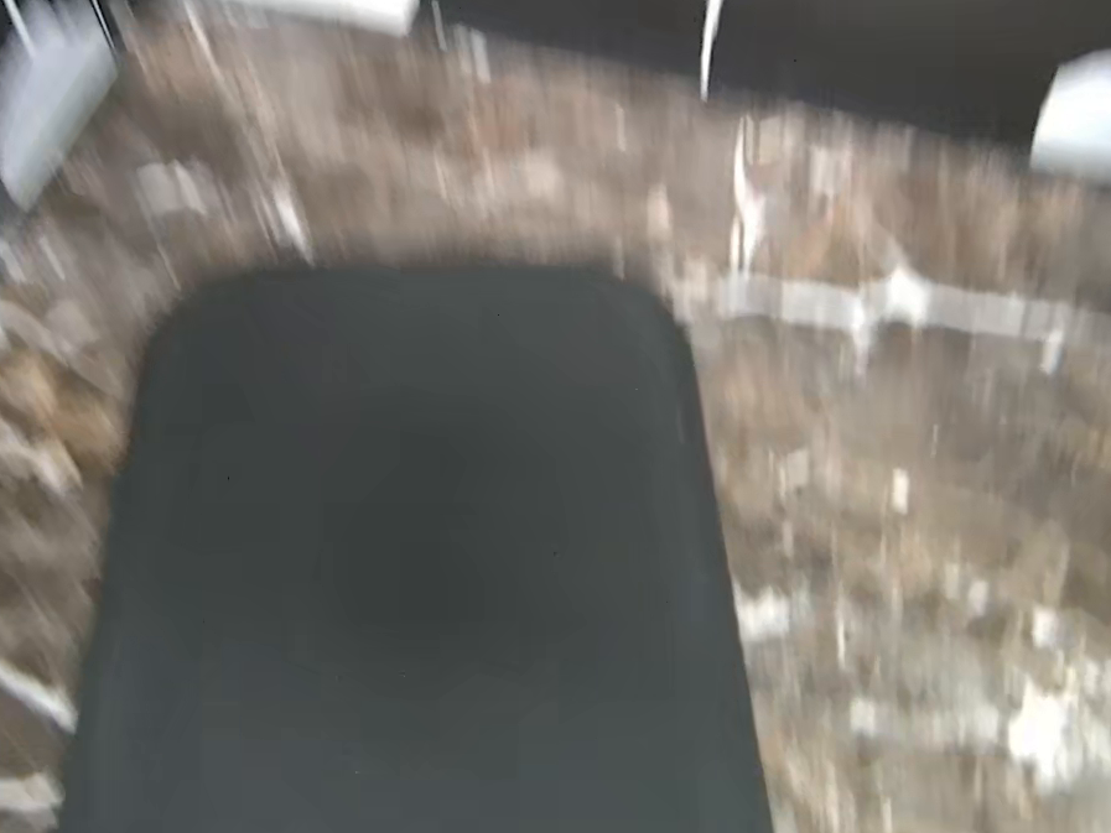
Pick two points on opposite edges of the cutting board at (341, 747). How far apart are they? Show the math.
True span ≈ 20.7 cm
Edge pixels: (68, 747), (757, 747)
Apparent span = 757 - 68 = 689 px
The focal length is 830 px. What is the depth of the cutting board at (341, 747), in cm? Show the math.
Depth = focal length · true span / apparent span = 830 · 20.7 / 689 = 24.9 cm
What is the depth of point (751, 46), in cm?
38.7
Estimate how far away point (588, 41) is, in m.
0.40
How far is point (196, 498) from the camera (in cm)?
28.4
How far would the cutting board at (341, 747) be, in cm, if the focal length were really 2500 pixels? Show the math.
Depth = focal length · true span / apparent span = 2500 · 20.7 / 689 = 75.1 cm
